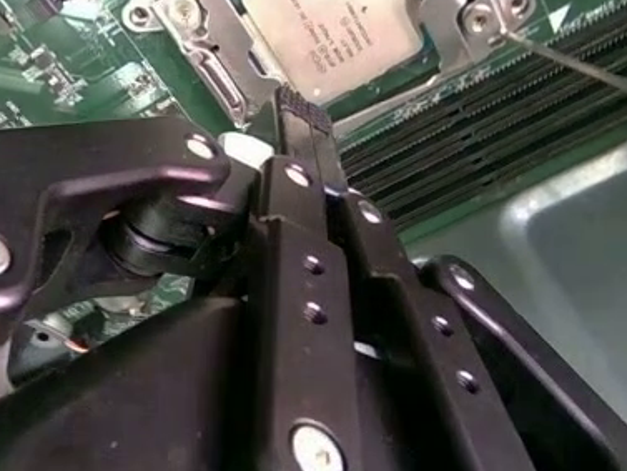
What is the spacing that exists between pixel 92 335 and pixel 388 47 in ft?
0.496

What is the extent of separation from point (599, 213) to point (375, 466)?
0.168m

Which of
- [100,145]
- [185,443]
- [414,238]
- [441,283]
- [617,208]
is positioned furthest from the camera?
[414,238]

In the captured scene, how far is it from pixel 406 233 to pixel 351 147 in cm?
4.1

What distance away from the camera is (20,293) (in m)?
0.068

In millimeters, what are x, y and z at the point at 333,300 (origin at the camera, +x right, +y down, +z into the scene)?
(3, 9, 91)

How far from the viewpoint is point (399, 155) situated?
0.217 meters

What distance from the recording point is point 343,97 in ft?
0.659

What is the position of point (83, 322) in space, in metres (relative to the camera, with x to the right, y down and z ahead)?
(-0.087, 0.033, 0.246)

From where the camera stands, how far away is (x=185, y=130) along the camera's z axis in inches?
4.51

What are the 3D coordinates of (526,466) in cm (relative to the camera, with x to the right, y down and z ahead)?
(2.4, 2.6, 8.1)

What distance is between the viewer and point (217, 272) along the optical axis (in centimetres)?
11.7

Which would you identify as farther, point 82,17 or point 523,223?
point 523,223

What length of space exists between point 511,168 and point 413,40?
6.2cm

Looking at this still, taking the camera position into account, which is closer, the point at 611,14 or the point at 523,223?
the point at 611,14

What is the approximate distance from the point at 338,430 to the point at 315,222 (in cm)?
4.7

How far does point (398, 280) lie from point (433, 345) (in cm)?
1.6

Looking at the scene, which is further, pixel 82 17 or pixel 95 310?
pixel 95 310

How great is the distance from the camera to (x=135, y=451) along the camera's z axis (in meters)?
0.063

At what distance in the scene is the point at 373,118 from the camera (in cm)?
20.8

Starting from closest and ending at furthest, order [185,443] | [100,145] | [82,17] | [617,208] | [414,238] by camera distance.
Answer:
[185,443] → [100,145] → [82,17] → [617,208] → [414,238]

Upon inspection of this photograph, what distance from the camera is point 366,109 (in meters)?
0.203

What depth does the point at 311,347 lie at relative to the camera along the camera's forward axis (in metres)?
0.080
